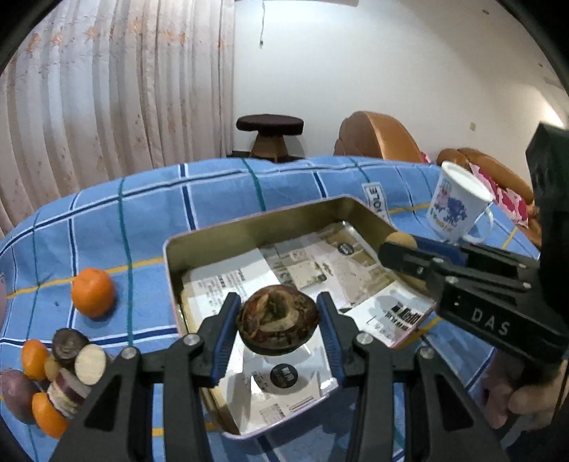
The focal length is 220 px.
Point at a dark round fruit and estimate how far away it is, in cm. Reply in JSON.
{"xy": [277, 320], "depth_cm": 9.8}
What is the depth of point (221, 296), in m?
0.18
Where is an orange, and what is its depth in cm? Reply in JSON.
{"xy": [97, 291], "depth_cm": 13.6}
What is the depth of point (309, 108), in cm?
199.5
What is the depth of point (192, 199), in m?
0.21
